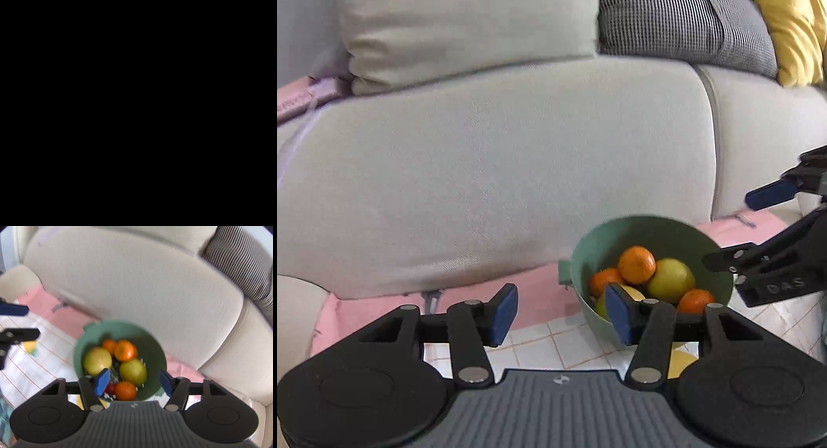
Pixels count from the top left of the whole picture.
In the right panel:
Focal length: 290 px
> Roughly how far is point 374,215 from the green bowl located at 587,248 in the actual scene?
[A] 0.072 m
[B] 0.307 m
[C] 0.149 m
B
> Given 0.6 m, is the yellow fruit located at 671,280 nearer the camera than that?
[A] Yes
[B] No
A
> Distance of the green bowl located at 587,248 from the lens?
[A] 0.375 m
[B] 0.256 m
A
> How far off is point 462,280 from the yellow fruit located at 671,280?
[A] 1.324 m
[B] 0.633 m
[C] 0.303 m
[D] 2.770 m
C
